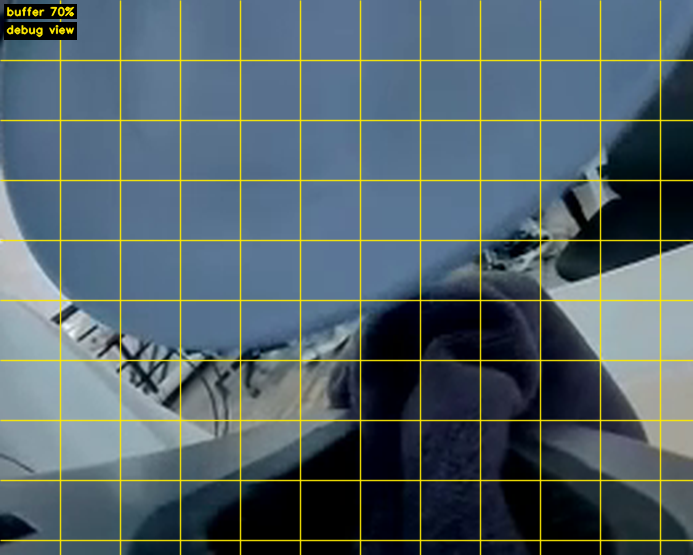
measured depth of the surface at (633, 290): 424 mm
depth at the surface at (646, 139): 1042 mm
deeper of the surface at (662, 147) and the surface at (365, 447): the surface at (662, 147)
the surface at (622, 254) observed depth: 994 mm
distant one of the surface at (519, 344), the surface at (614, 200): the surface at (614, 200)
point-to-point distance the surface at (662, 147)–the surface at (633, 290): 973 mm
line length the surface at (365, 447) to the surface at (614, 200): 1524 mm
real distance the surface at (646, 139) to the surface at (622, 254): 434 mm
